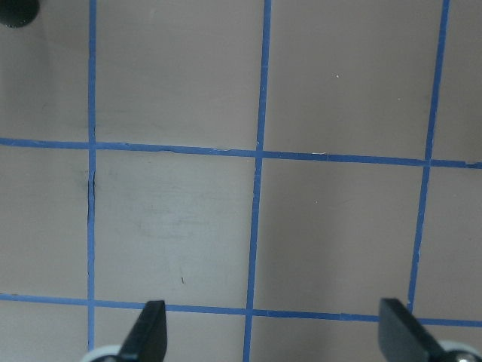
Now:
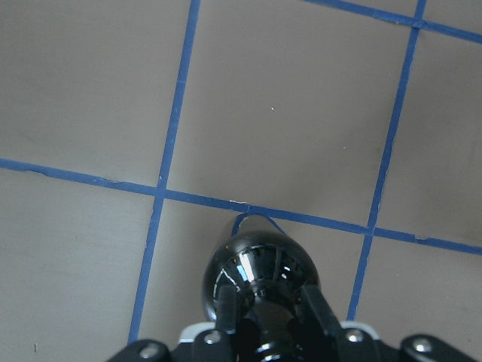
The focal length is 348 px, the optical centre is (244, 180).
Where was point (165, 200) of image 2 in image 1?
[263, 159]
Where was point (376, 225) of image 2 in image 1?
[431, 158]
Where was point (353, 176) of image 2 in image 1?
[409, 121]
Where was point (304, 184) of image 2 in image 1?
[370, 132]
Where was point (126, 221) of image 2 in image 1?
[236, 179]
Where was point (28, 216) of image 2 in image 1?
[166, 184]
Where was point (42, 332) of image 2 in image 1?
[186, 268]
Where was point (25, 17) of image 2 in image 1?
[144, 36]
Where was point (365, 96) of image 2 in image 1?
[411, 54]
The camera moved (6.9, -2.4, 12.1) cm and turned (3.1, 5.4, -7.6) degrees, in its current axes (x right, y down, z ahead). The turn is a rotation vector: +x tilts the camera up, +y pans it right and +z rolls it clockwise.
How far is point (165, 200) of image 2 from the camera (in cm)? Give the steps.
Match in image 1: (263, 159)
Lens distortion: small
Corrected for the turn = (263, 159) rotated by (-3.1, -5.4, 7.6) degrees = (232, 178)
Shift in x = 232 - 165 = 67 px
Pixels from centre = 232 - 244 = -12 px
Depth = (focal length × move right - pixels from centre × move ahead) / shift = (348 × 6.9 - (-12) × 12.1) / 67 = (2401.2 - (-145.2)) / 67 = 2546.4 / 67 = 38.0 cm
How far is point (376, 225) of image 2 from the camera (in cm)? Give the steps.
Match in image 1: (431, 158)
Lens distortion: small
Corrected for the turn = (431, 158) rotated by (-3.1, -5.4, 7.6) degrees = (391, 199)
Shift in y = 199 - 225 = -26 px
Pixels from centre = 199 - 180 = 19 px
Depth = (focal length × move down - pixels from centre × move ahead) / shift = (348 × (-2.4) - 19 × 12.1) / (-26) = (-835.2 - 229.9) / (-26) = -1065.1 / (-26) = 41.0 cm
